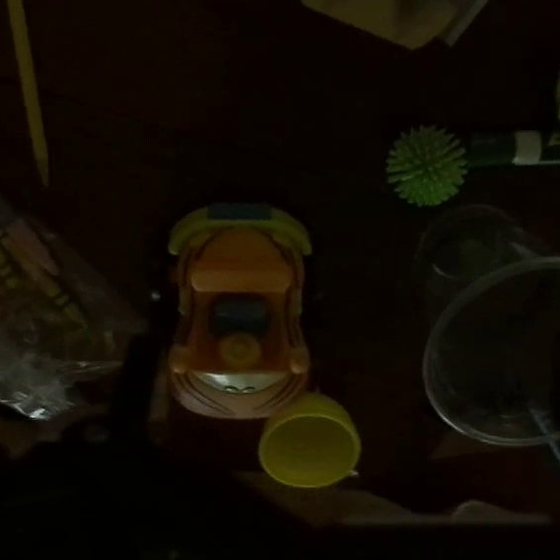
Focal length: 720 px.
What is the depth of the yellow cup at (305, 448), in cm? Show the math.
Real span ≈ 6.0 cm
Edge pixels: (269, 475), (349, 418)
Apparent span = √((349 − 269)² + (475 − 418)²) = 98 px
Depth = focal length × real span / apparent span = 720 × 6.0 / 98 = 44.1 cm
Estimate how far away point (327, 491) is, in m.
0.48
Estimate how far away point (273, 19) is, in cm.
34.6
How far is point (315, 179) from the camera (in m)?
0.38
